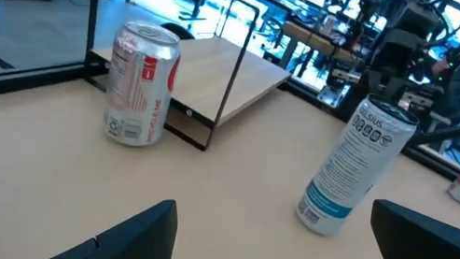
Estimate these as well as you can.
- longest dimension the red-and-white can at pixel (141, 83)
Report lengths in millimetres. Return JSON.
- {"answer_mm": 141}
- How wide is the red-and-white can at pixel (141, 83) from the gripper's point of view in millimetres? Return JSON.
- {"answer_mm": 68}
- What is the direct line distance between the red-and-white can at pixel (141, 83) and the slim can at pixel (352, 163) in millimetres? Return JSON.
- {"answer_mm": 238}
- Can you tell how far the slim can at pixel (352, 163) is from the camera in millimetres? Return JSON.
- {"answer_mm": 319}
